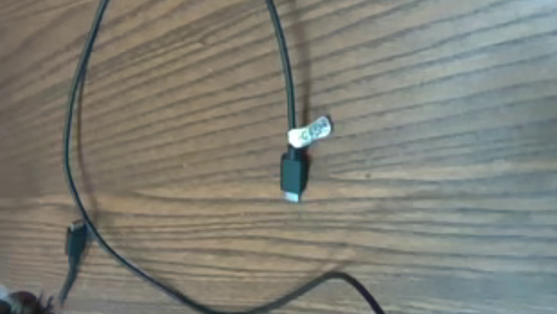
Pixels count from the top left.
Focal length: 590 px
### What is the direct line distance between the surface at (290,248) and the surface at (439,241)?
Approximately 8.5 cm

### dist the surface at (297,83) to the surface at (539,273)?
Approximately 14.9 cm

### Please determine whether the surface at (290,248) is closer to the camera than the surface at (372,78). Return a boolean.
False

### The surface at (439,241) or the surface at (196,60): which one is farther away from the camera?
The surface at (196,60)

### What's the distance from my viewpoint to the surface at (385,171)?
Approximately 28.6 cm

